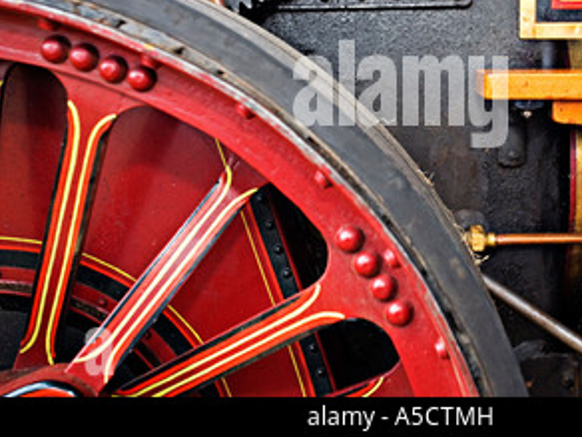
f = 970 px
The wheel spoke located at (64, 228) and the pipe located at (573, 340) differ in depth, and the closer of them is the wheel spoke.
